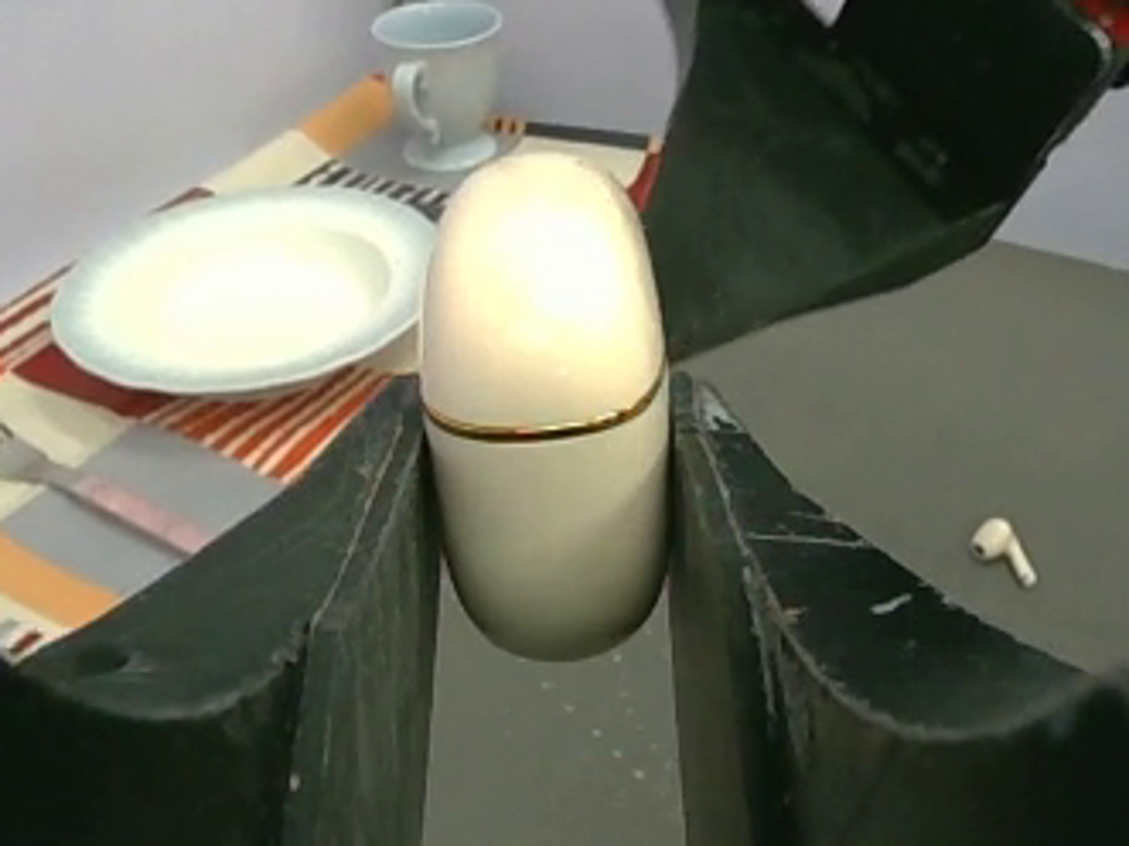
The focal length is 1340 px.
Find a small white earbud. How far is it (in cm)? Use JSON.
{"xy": [994, 544], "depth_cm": 55.9}
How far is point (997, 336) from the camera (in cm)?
70.5
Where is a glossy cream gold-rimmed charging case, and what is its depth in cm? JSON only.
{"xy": [547, 417], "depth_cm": 11.4}
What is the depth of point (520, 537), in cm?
11.7
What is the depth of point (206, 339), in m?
0.705
